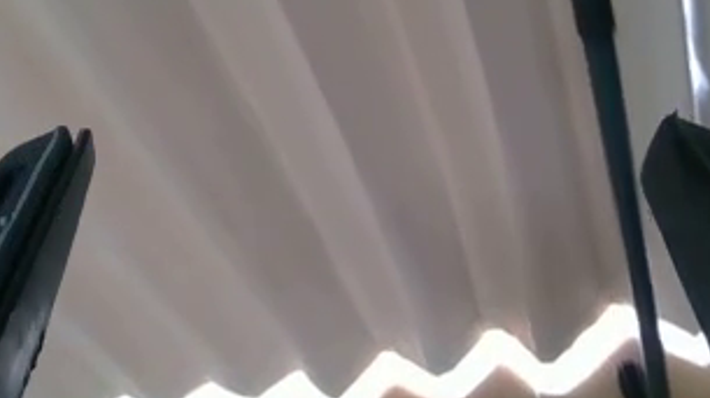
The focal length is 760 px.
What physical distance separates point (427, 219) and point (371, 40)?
0.32m

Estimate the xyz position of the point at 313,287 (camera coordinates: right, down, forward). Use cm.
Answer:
(-6.8, 13.6, 118.2)

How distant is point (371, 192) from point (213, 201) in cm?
21.4

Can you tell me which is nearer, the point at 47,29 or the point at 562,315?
the point at 47,29

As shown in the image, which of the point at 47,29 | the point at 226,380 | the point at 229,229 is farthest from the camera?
the point at 226,380

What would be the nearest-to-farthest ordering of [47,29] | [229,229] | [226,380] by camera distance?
[47,29] < [229,229] < [226,380]

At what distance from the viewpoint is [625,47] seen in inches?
34.16

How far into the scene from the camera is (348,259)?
113.7cm

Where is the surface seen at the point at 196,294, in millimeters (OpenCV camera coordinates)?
(-249, 147, 1172)

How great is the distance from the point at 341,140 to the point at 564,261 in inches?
16.34

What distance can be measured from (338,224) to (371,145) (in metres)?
0.16

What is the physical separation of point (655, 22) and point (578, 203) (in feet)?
1.02

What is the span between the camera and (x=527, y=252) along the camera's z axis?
1.11 metres

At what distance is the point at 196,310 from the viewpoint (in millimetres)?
1203

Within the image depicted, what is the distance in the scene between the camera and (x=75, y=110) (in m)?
0.89

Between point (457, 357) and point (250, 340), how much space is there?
35.2 centimetres

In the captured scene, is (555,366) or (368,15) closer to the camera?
(368,15)

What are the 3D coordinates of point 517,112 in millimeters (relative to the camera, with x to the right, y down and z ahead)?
(198, -107, 946)

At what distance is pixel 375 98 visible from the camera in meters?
0.92

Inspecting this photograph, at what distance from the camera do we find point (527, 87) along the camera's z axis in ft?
3.02

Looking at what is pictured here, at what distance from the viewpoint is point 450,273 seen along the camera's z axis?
1178mm

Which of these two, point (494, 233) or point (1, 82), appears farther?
point (494, 233)

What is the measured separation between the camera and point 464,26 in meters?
0.85
